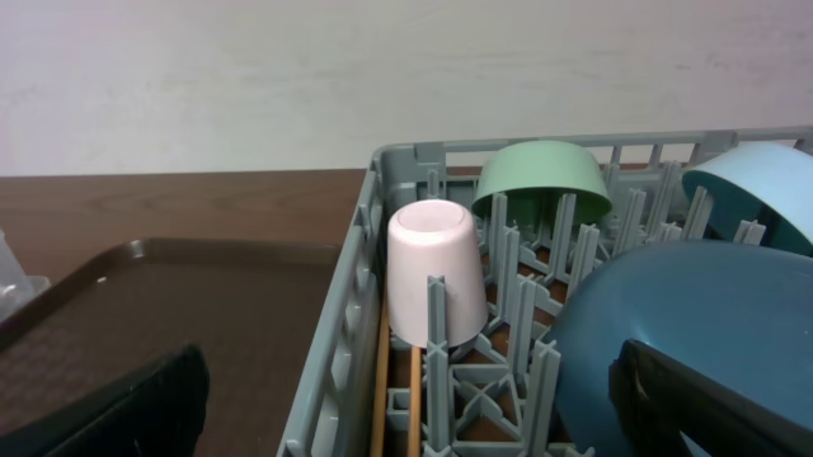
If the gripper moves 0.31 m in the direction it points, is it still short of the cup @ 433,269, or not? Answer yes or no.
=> No
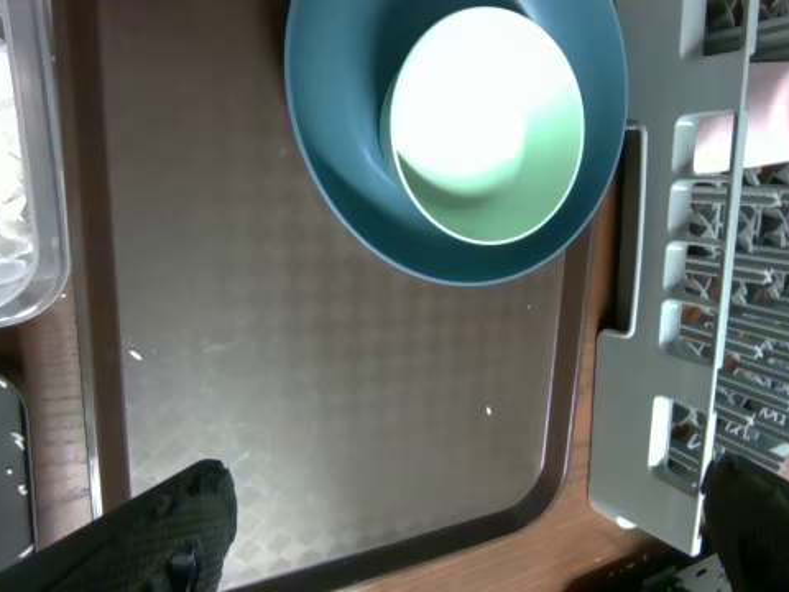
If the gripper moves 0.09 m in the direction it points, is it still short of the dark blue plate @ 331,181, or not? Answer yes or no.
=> Yes
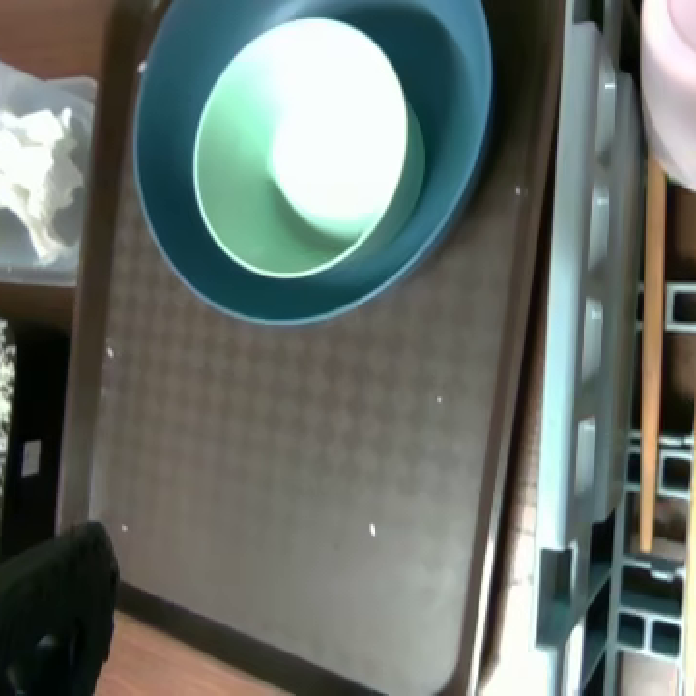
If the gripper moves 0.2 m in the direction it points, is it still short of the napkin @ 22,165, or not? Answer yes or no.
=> Yes
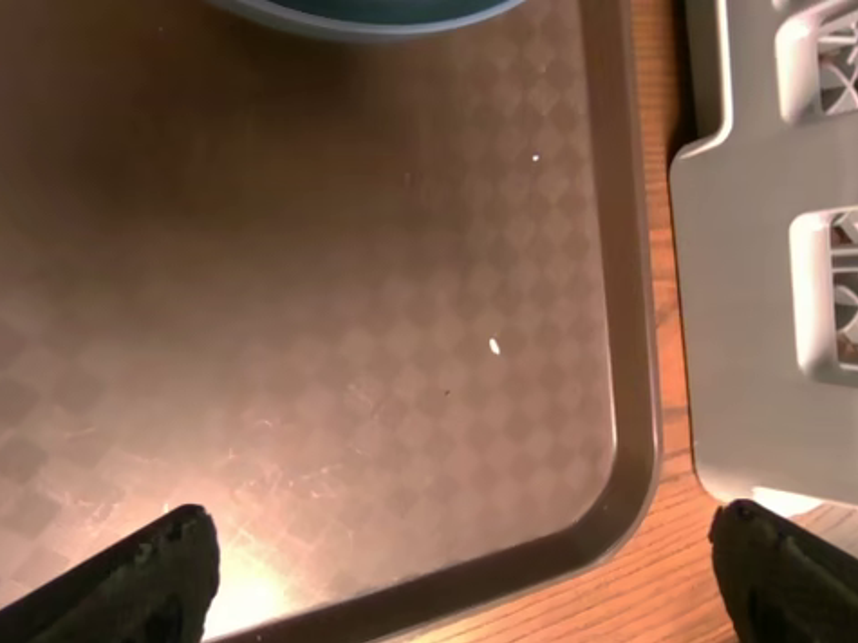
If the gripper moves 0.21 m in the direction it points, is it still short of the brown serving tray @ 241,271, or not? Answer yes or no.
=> No
